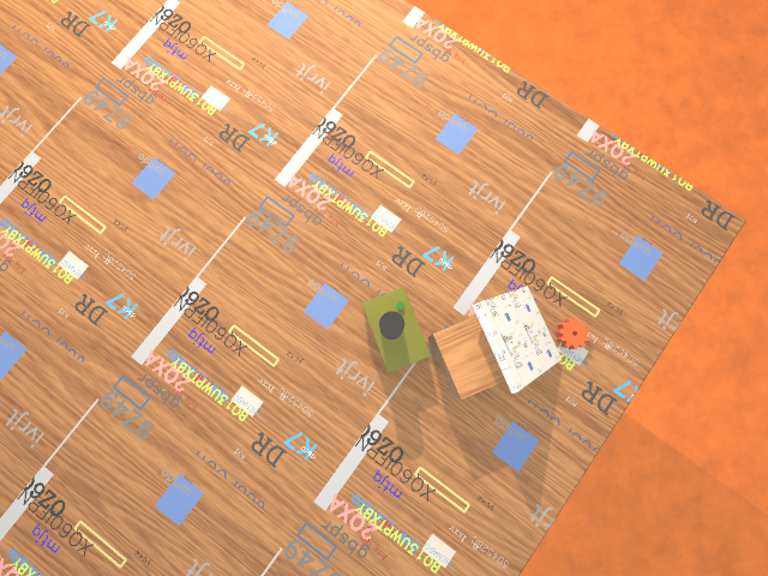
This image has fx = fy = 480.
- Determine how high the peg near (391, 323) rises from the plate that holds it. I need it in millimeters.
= 59
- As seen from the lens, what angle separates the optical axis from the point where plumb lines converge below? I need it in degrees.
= 9
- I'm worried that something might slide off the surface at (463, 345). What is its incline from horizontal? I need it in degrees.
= 0
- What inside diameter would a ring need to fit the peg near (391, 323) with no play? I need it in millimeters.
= 27
